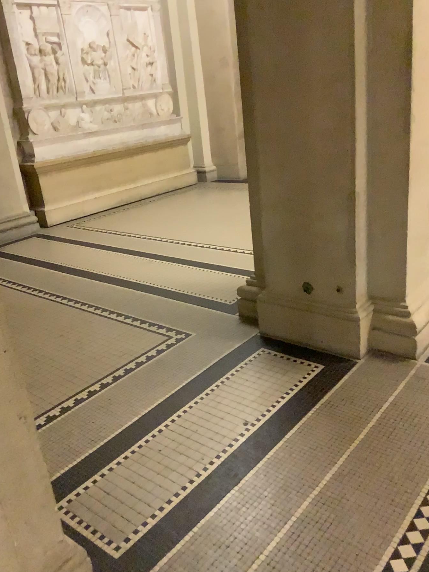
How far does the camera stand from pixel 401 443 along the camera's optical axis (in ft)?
6.53

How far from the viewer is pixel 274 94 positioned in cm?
246

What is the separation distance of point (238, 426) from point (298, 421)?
0.26 meters

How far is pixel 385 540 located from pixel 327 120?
1699 mm

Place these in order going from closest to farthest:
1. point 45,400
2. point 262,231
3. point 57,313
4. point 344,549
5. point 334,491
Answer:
point 344,549 → point 334,491 → point 45,400 → point 262,231 → point 57,313

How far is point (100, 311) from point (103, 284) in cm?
53

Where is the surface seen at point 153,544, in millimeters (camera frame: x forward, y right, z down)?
(1669, -196, 834)

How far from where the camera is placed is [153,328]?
10.6ft

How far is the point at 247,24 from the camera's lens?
2.42 m

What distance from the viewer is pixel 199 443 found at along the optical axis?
2.12 m

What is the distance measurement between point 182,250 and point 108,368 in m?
2.02

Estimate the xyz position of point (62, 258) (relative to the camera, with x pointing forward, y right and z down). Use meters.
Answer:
(4.74, -1.42, -0.26)

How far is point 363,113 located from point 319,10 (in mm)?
485

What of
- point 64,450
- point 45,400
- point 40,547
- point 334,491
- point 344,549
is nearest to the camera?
point 40,547

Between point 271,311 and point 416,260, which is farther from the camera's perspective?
point 271,311

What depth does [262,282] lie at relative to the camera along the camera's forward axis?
2.91 m

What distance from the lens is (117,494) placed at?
1.89 m

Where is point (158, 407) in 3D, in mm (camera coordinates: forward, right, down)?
(2394, -261, 566)

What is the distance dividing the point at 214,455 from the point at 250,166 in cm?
163

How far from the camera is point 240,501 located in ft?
5.91

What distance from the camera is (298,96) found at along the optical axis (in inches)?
93.5
